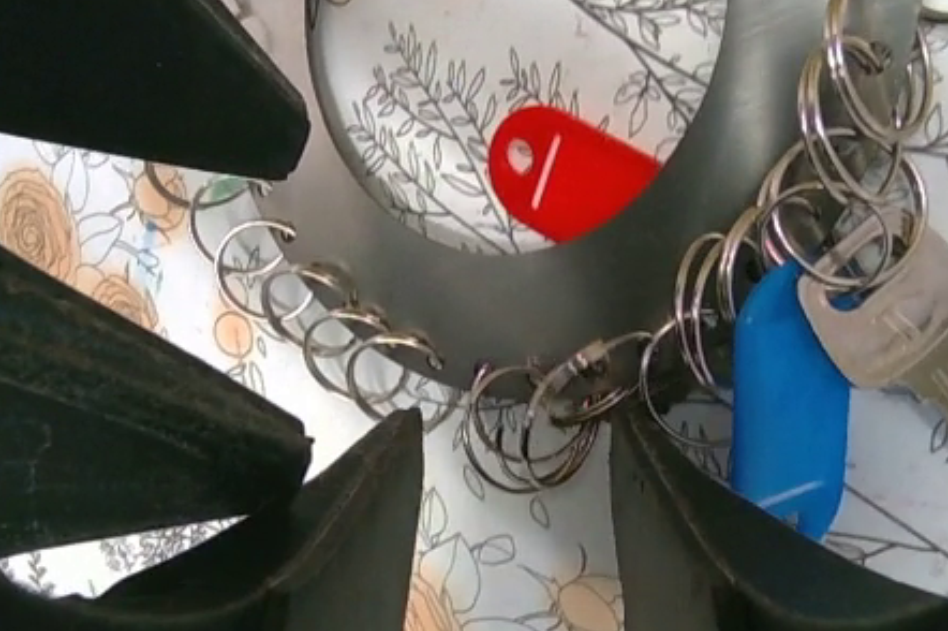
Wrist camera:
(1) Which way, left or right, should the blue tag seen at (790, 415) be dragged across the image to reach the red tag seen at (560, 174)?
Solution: left
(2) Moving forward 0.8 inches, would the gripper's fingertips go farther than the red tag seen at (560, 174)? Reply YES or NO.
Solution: NO
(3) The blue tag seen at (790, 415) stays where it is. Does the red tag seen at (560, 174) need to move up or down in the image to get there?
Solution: down
